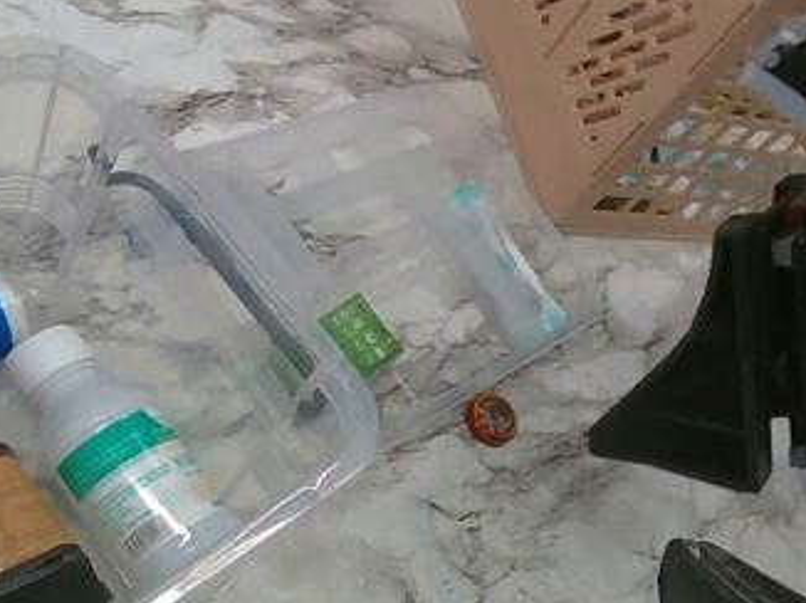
To grasp the white bottle @ (x=114, y=455), the jaws have to slide left.
The fingertips would come level with the white bottle @ (x=114, y=455) after a forward move of 12.4 centimetres.
